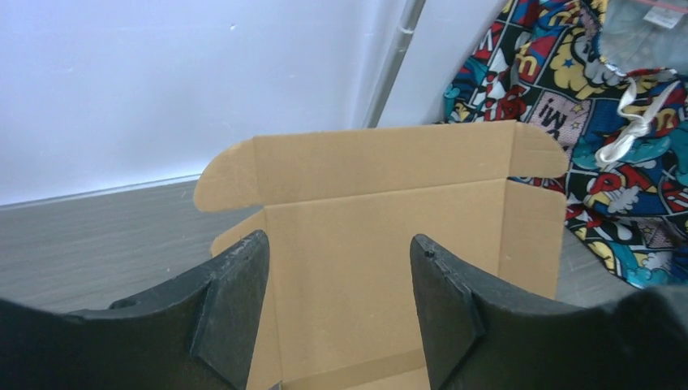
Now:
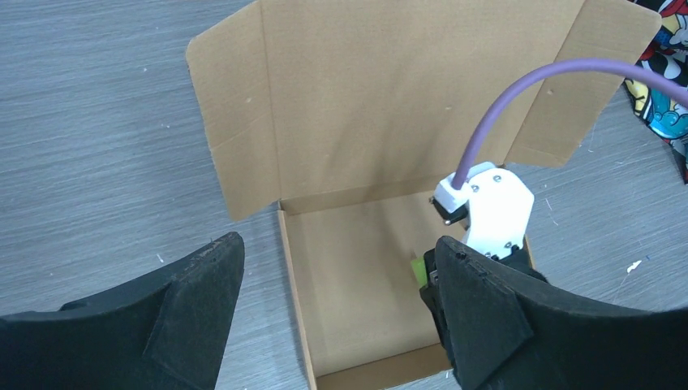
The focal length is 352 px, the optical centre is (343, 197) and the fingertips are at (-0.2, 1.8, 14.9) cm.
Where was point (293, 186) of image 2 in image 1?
[294, 365]
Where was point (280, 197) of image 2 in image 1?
[281, 380]
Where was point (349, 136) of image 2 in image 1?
[341, 311]
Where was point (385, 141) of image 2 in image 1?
[376, 313]
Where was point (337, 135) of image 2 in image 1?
[330, 311]
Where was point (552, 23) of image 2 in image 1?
[488, 206]
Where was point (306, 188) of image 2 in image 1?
[306, 367]
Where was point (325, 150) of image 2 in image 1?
[322, 326]
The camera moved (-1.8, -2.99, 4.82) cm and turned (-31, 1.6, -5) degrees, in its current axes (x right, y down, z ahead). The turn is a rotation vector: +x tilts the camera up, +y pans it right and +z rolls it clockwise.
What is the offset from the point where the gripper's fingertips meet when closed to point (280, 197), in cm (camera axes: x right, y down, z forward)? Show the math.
Match in image 1: (281, 380)
Lens distortion: small
Without the rotation = (281, 380) rotated by (31, -1.6, 5) degrees = (272, 170)
Parallax in y = 170 − 197 = -27 px
Pixels from centre = 170 − 197 = -27 px
Depth = (focal length × move down − pixels from centre × move ahead) ÷ parallax = (352 × (-2.99) − (-27) × 4.82) ÷ (-27) = (-1052.48 − (-130.14)) ÷ (-27) = -922.34 ÷ (-27) = 34.2 cm
Right of the camera = (x − centre x) × depth ÷ focal length = (280 − 343) × 34.2 ÷ 352 = -6.1 cm
Down from the camera = (y − centre y) × depth ÷ focal length = (197 − 197) × 34.2 ÷ 352 = 0.0 cm
From the fingertips = (right, down, depth) − fingertips = (-6.1, 0.0, 34.2) − (-0.2, 1.8, 14.9) = (-5.9, -1.8, 19.3) cm
Is that point where the fingertips would close? no
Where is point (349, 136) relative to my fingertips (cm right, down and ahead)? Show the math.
Match in image 1: (341, 311)
Lens distortion: small
Without the rotation = (341, 311) rotated by (31, -1.6, 5) degrees = (330, 115)
Parallax in y = 115 − 136 = -21 px
Pixels from centre = 115 − 197 = -82 px
Depth = (focal length × move down − pixels from centre × move ahead) ÷ parallax = (352 × (-2.99) − (-82) × 4.82) ÷ (-21) = (-1052.48 − (-395.24)) ÷ (-21) = -657.24 ÷ (-21) = 31.3 cm
Right of the camera = (x − centre x) × depth ÷ focal length = (349 − 343) × 31.3 ÷ 352 = 0.5 cm
Down from the camera = (y − centre y) × depth ÷ focal length = (136 − 197) × 31.3 ÷ 352 = -5.4 cm
From the fingertips = (right, down, depth) − fingertips = (0.5, -5.4, 31.3) − (-0.2, 1.8, 14.9) = (0.7, -7.2, 16.4) cm
Is that point where the fingertips would close? no
